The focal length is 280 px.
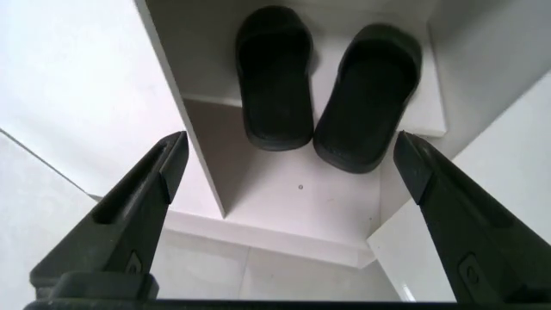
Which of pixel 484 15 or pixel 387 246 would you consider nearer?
pixel 484 15

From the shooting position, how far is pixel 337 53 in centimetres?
33.2

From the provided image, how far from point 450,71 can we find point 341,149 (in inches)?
6.16

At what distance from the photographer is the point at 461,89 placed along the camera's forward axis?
0.895 ft

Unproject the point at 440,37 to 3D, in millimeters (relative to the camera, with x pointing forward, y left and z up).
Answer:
(329, -195, 138)

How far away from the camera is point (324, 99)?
0.980 feet

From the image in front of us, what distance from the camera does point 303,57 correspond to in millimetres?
308

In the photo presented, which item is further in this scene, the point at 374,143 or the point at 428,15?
the point at 428,15

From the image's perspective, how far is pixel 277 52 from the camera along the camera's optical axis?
314 millimetres

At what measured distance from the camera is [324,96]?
0.301 metres

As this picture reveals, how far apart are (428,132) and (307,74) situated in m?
0.140

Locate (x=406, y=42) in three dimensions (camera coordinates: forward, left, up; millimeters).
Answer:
(281, -132, 112)

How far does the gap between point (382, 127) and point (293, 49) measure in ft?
0.436

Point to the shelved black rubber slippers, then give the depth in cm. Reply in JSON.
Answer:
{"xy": [275, 82], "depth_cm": 29.6}

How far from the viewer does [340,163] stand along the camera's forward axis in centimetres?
25.8

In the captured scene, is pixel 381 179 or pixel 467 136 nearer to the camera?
pixel 467 136

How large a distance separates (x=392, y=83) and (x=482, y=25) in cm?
9.1

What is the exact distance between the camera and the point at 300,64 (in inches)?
11.98
